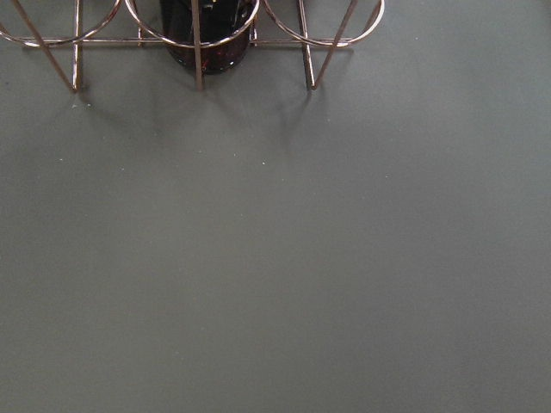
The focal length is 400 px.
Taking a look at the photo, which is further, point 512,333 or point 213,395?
point 512,333

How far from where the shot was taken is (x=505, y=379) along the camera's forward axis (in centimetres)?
28.8

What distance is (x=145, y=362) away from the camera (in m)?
0.254

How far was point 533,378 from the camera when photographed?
11.48 inches

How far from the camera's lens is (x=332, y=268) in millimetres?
289

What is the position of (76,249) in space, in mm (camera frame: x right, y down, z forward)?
(-132, 27, 264)

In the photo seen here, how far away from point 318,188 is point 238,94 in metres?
0.095

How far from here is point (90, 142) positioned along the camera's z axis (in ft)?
0.929

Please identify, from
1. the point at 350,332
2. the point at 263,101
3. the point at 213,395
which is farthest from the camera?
the point at 263,101

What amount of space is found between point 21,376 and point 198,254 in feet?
0.420

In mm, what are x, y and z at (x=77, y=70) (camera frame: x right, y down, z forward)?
(-145, -101, 291)

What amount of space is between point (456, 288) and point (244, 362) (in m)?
0.165

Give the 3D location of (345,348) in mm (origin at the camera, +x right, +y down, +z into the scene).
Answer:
(48, 97, 277)

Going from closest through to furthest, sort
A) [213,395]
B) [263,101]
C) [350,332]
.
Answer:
[213,395]
[350,332]
[263,101]

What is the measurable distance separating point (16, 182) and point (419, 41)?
1.094 ft

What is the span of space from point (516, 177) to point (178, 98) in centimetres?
27.7

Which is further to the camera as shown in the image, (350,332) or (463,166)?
(463,166)

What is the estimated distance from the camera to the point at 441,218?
31.0cm

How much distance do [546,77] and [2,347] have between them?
18.58 inches

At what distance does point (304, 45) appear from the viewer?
1.072 feet

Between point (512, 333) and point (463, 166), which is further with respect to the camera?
point (463, 166)

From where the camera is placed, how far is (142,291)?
264mm

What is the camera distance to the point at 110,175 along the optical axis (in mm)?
280
